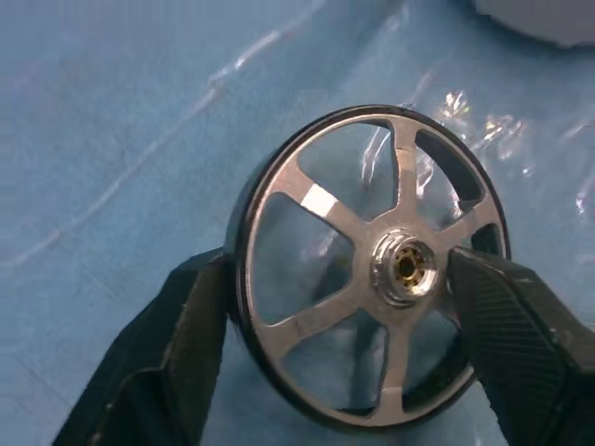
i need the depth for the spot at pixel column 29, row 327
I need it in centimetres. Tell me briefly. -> Depth: 10.9 centimetres.
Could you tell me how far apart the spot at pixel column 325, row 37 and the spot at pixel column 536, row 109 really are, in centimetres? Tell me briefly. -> Roughly 8.5 centimetres.
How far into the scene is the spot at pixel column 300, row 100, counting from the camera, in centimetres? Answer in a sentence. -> That's 13.5 centimetres.
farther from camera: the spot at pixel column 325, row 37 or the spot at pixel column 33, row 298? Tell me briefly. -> the spot at pixel column 325, row 37
